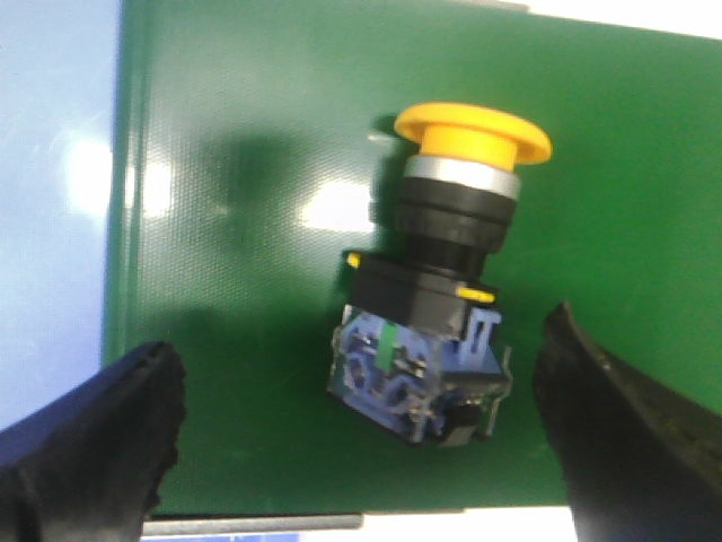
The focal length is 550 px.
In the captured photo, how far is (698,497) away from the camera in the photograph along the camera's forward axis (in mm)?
65

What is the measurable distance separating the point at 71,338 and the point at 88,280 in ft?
0.061

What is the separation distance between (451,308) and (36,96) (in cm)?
13.7

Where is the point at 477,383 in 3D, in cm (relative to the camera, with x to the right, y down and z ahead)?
(2.9, 3.4, 13.9)

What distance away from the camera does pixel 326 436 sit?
6.39 inches

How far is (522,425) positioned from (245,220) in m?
0.105

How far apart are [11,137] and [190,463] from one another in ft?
0.358

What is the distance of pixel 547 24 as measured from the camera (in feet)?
0.529

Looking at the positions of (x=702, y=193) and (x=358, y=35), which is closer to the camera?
(x=358, y=35)

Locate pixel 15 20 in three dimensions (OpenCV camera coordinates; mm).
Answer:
(-103, -67, 165)

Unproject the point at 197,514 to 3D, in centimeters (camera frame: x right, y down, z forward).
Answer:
(-4.6, 7.6, 15.8)

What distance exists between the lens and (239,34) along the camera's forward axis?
14.7 centimetres

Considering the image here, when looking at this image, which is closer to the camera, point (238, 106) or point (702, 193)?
point (238, 106)

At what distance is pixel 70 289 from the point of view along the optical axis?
0.170 metres

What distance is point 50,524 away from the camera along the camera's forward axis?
0.067m

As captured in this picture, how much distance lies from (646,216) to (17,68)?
0.196m

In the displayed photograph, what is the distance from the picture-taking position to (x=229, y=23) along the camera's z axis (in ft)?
0.478

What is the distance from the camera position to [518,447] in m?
0.173

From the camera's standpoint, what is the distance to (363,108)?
0.155 m

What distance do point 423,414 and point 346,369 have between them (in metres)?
0.025
